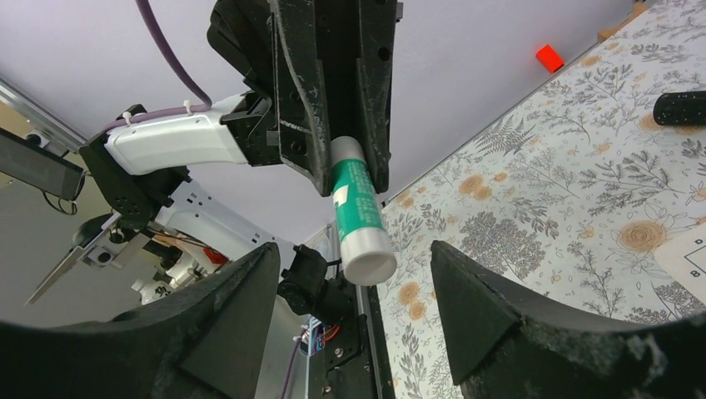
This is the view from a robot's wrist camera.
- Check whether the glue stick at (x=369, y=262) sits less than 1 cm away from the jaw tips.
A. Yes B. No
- B
